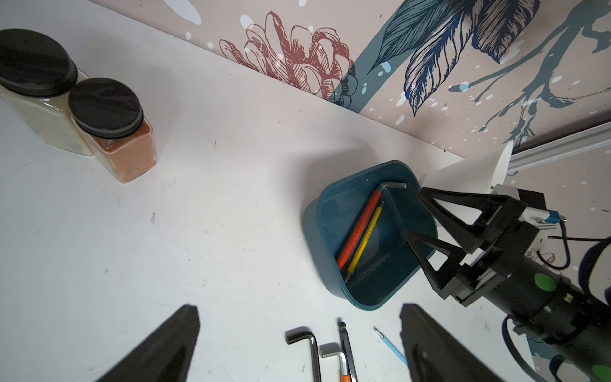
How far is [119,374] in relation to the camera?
5.9 centimetres

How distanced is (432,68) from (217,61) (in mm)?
394

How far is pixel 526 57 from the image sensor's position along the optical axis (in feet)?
1.371

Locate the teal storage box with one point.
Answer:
(326, 213)

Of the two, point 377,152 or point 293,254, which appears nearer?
point 293,254

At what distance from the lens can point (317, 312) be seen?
31.5 cm

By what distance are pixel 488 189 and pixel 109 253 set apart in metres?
0.532

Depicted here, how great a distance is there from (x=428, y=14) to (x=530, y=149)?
0.625m

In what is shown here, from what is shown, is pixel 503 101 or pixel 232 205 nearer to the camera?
pixel 232 205

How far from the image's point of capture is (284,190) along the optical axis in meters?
0.341

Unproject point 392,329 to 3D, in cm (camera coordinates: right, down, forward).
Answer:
(14.7, 21.8, 37.5)

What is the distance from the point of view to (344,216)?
384mm

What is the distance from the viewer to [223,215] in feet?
0.932

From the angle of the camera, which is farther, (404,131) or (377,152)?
(404,131)

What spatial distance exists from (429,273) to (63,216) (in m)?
0.404

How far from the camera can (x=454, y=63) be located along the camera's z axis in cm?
41.9

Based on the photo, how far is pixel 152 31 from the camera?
302mm

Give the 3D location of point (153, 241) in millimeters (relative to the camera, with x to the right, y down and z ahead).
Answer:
(-168, 52, 239)
